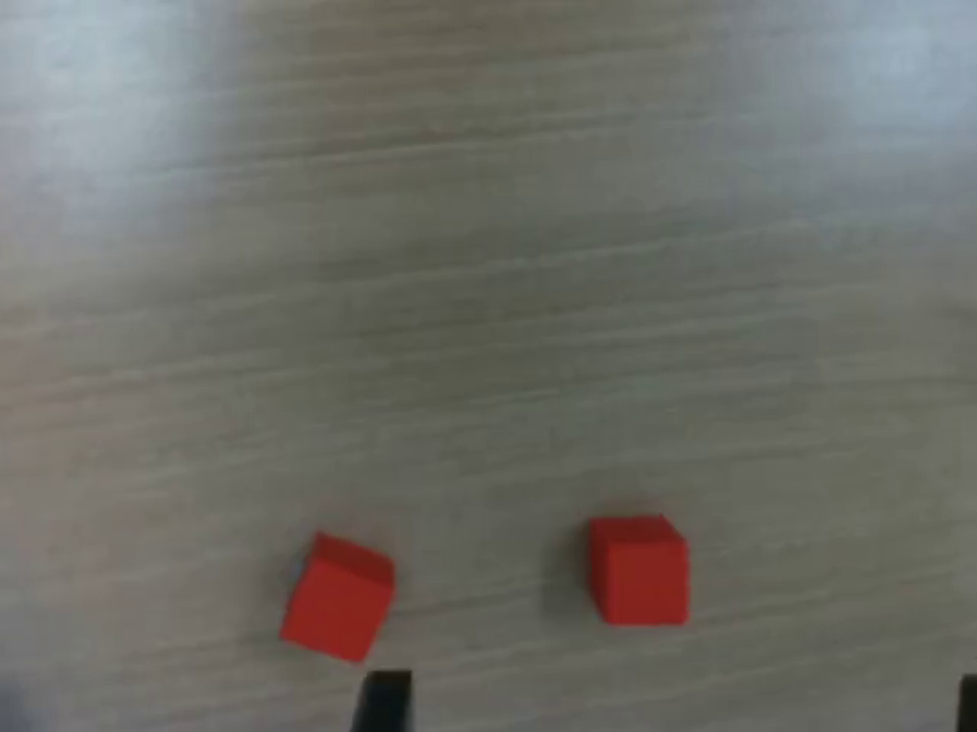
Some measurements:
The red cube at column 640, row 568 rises 3 cm from the work surface.
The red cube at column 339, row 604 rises 3 cm from the work surface.
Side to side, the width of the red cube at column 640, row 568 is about 3 cm.
